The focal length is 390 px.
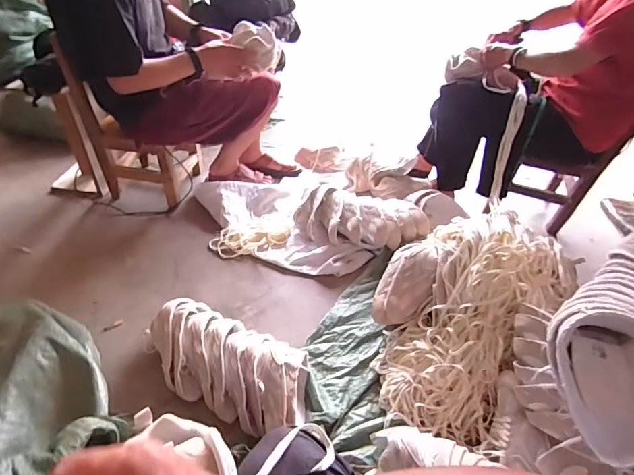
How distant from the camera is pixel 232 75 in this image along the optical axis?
47.49 inches

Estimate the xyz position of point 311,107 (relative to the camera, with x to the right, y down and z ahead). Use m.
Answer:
(-0.029, -0.737, 2.236)

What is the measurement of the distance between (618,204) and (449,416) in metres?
1.464

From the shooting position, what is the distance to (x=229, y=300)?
1193 millimetres

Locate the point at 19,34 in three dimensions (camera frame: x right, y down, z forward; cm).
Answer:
(-156.2, -106.3, 206.7)

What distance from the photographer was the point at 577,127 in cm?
129.4

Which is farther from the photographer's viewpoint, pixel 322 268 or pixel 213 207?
pixel 213 207

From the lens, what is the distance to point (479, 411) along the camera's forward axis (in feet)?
2.935

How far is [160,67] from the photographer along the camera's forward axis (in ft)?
3.557

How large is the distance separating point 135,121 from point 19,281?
1.954 feet

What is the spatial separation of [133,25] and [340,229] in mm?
820

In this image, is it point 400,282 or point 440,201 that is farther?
point 440,201

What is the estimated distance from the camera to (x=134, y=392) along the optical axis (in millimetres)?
943

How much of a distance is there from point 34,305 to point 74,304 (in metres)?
0.158

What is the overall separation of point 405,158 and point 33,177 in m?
1.503

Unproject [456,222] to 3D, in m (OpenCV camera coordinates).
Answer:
(0.380, -0.039, 1.070)

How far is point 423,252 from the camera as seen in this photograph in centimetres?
108.6

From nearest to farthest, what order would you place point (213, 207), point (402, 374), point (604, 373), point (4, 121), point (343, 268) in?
point (604, 373) → point (402, 374) → point (343, 268) → point (213, 207) → point (4, 121)

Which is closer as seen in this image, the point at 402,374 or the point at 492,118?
the point at 402,374

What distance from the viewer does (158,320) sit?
3.254ft

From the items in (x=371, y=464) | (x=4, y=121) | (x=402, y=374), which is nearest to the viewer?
(x=371, y=464)

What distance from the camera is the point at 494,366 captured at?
90.6cm

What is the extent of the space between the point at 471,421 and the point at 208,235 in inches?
37.78
